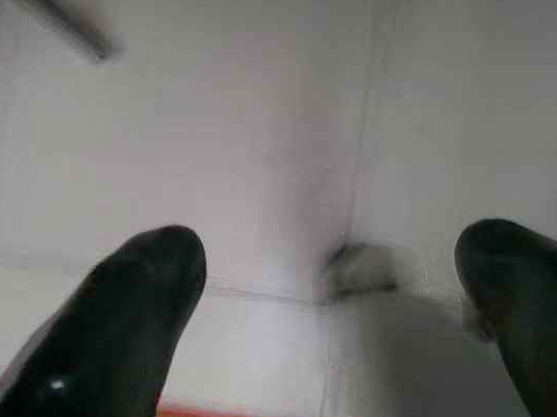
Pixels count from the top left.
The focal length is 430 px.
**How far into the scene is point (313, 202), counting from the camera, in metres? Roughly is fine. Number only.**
0.61

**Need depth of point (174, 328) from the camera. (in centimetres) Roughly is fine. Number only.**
9

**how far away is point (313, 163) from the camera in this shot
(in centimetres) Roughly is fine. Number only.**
61

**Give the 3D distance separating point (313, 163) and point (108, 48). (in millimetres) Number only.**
343

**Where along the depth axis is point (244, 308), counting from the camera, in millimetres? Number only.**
607

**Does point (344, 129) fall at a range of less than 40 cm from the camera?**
no

